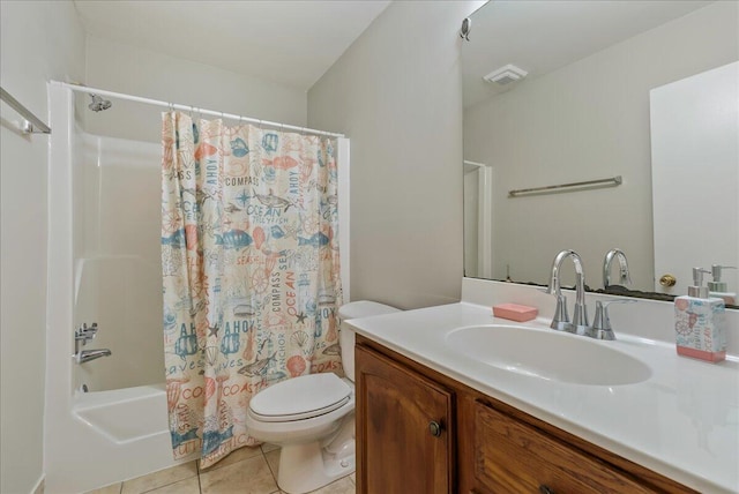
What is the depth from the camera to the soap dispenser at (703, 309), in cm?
68.2
